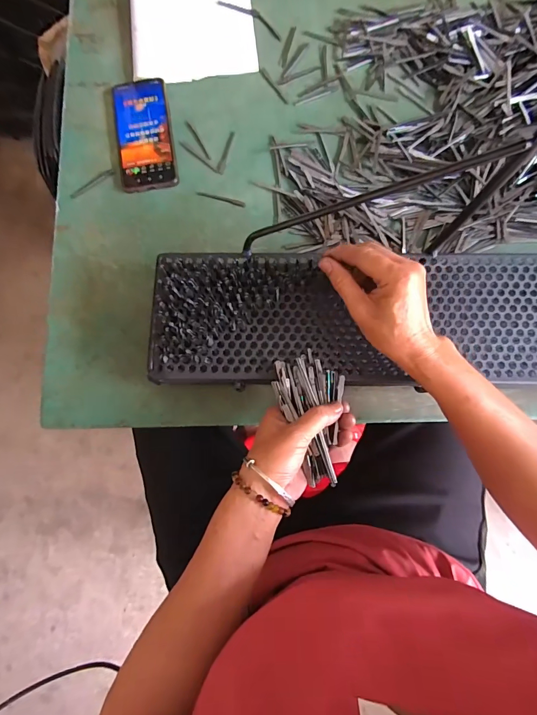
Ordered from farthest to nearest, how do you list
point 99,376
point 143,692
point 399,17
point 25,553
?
point 25,553 > point 399,17 > point 99,376 > point 143,692

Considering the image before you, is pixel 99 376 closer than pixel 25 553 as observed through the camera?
Yes

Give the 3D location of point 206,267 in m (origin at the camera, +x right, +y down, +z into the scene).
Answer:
(-0.066, -0.097, 0.380)

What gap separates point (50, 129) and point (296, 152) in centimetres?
34.5

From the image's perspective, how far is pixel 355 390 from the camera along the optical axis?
1.437ft

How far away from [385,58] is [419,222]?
0.832 feet

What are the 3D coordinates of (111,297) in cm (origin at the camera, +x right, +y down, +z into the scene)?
(-20.5, -7.8, 46.1)

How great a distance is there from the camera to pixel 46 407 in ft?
1.44

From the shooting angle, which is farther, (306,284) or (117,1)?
(117,1)

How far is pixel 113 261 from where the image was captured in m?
0.47

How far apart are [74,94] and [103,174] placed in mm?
133

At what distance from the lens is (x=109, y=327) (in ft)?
1.51

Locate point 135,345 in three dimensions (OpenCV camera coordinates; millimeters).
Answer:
(-173, -16, 461)

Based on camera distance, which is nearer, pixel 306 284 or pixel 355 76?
pixel 306 284

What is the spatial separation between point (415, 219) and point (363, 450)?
32.9 centimetres

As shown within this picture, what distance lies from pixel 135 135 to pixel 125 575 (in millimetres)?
1088

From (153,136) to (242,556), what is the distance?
525mm

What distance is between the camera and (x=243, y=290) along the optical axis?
371mm

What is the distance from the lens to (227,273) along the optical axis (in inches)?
14.82

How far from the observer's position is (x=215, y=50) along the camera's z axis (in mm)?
517

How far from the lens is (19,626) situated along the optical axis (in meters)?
0.99

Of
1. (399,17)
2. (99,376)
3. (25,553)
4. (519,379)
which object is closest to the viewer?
(519,379)

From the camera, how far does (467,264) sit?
0.39 metres
